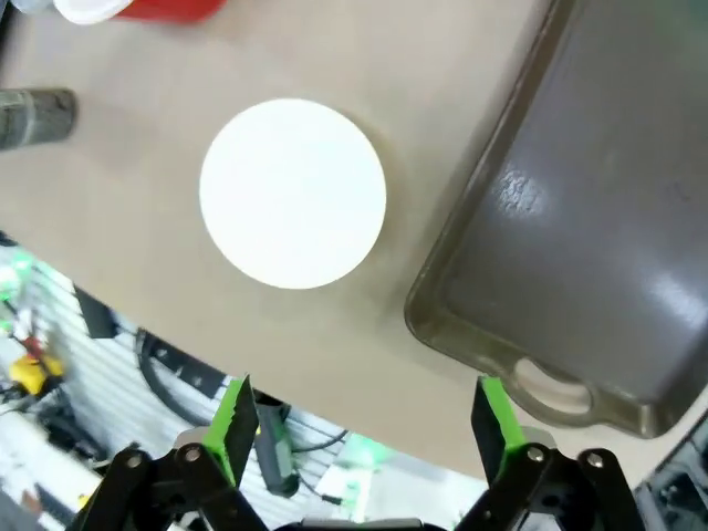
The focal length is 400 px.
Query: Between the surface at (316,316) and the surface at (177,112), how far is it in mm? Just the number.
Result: 192
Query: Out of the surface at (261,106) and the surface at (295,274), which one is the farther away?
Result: surface at (295,274)
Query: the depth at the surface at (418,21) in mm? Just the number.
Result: 225
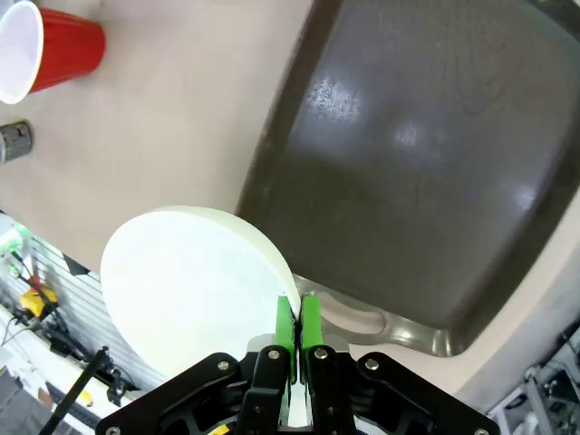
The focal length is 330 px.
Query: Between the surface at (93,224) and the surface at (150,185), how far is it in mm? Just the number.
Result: 121
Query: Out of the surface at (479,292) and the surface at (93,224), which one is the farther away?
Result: surface at (93,224)
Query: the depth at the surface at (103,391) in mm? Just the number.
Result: 734
